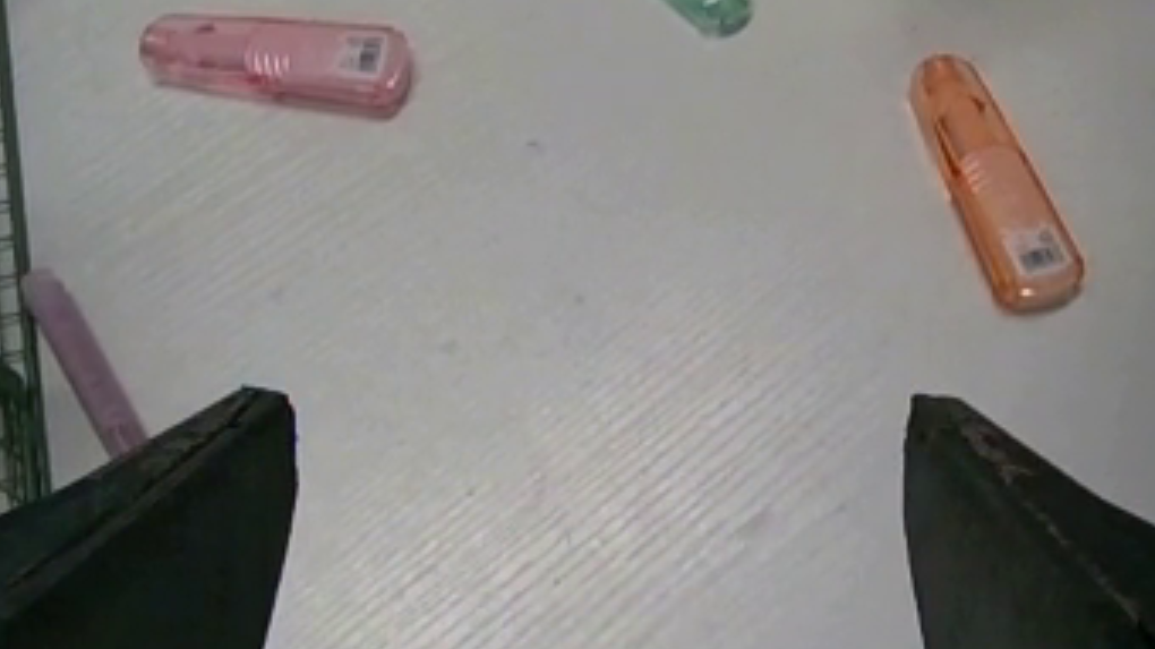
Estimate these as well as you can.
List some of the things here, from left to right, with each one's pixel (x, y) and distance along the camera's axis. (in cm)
1. purple pen: [69, 338]; 38.4 cm
2. pink utility knife: [365, 69]; 41.1 cm

